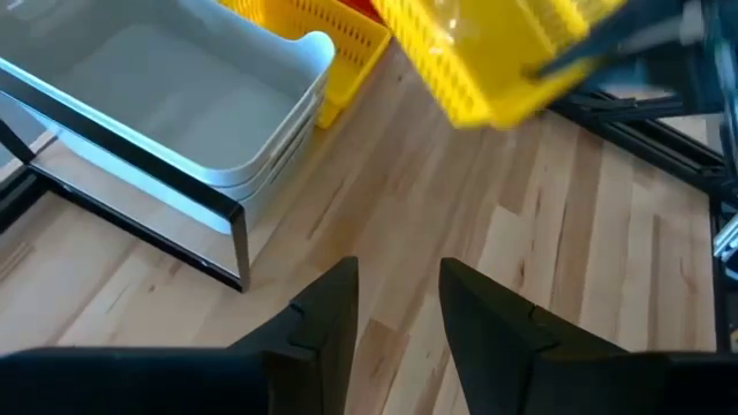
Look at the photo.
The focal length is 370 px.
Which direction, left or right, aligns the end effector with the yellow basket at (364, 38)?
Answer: My answer: left.
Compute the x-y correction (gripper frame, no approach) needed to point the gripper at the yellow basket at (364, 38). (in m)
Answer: It's 0.019 metres left and 0.093 metres up in the gripper's frame.
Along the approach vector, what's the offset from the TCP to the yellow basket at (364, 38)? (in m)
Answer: Roughly 0.337 metres ahead of the tips.
